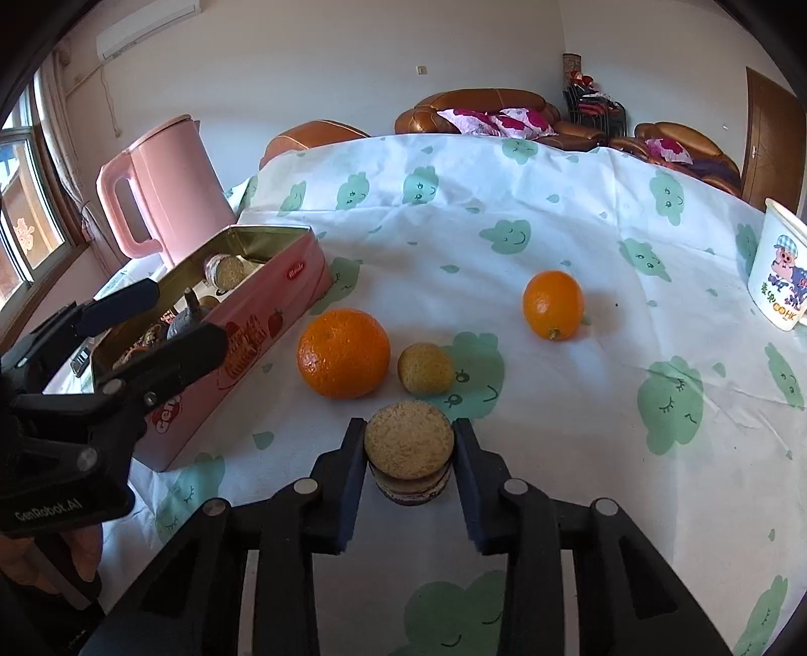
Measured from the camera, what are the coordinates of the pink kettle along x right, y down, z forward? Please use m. [-0.322, -0.232, 0.277]
